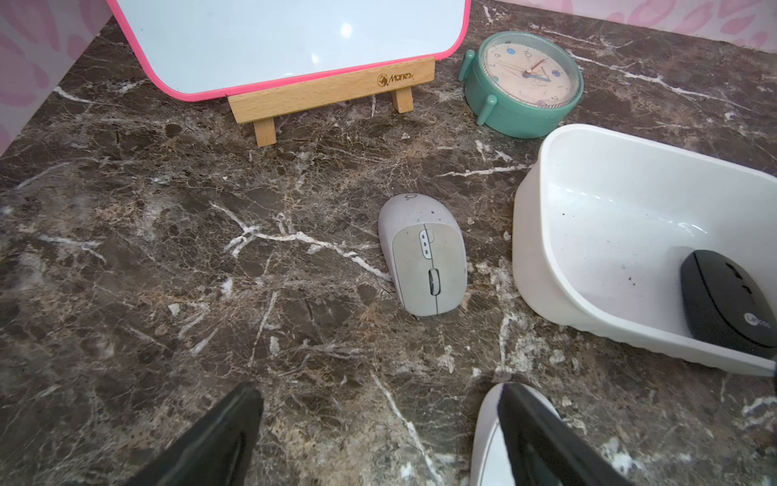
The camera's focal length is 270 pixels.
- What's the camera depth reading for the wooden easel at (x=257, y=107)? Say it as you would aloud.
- Nine inches
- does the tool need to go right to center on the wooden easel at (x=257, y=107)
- No
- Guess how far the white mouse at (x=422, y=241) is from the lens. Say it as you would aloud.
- Eight inches
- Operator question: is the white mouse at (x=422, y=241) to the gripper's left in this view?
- No
